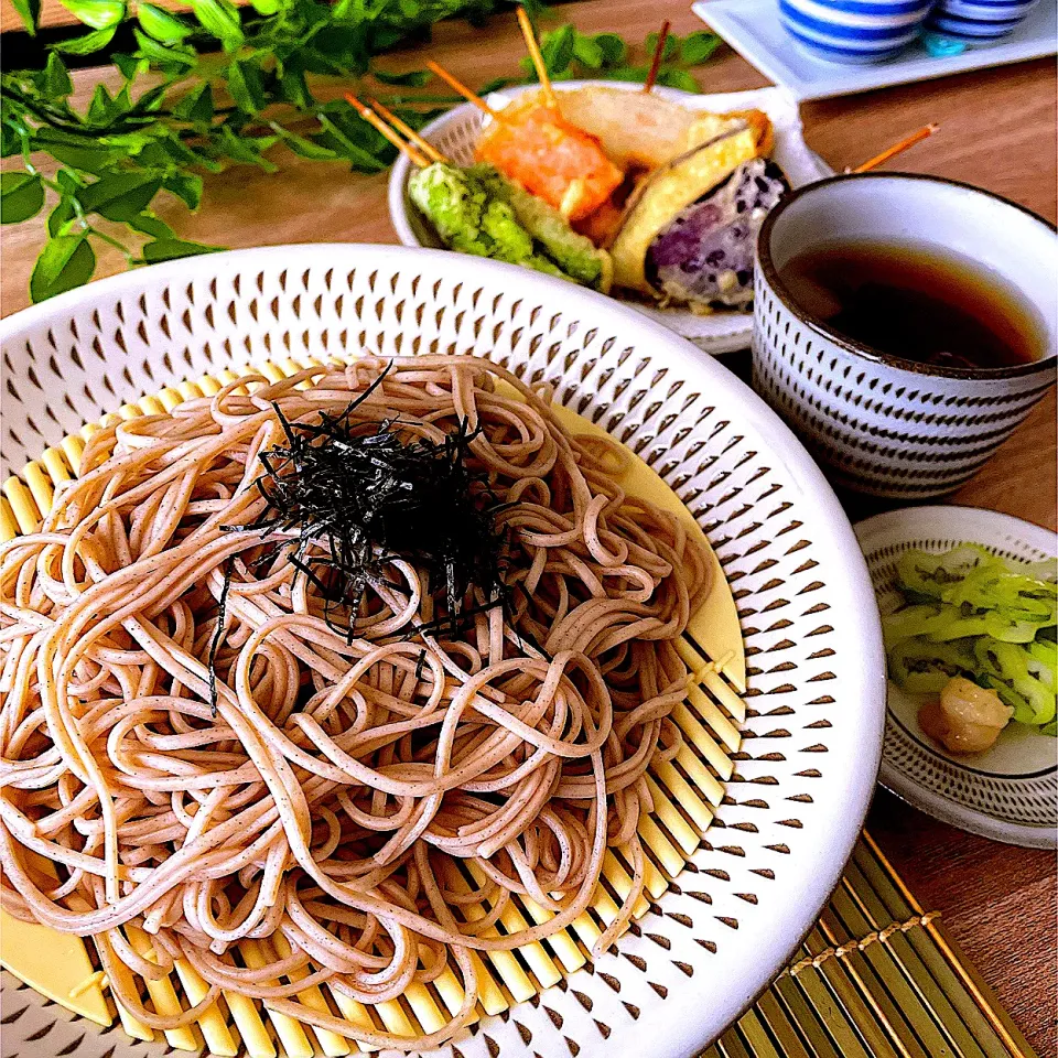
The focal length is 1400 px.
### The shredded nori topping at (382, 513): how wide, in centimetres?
Around 6.2 centimetres across.

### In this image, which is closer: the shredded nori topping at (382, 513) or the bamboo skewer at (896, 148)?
The shredded nori topping is closer to the camera.

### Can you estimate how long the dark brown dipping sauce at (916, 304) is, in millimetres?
That's around 76 millimetres.

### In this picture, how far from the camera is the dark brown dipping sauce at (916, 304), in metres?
Its depth is about 0.397 metres.

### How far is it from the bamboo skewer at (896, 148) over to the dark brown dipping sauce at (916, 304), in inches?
They're about 2.8 inches apart.

